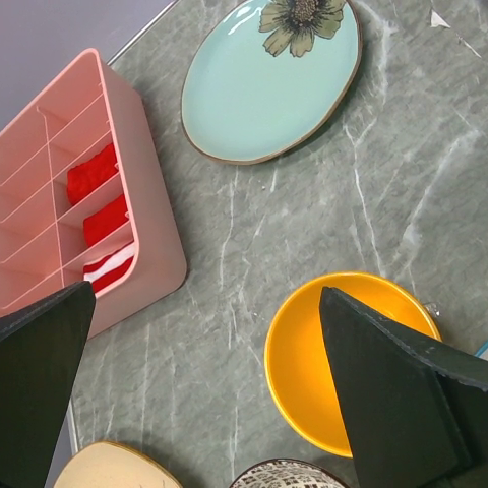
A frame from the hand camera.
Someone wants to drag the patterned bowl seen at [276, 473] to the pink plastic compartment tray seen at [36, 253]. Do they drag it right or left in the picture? left
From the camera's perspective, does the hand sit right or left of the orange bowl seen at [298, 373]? left
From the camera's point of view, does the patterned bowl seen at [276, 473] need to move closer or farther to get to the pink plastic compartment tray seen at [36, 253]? farther
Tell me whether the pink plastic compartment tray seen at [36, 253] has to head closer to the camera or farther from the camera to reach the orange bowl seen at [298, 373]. closer
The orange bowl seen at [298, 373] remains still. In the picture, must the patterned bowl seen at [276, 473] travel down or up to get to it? up
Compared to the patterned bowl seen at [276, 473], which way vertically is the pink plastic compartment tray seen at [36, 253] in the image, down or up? up
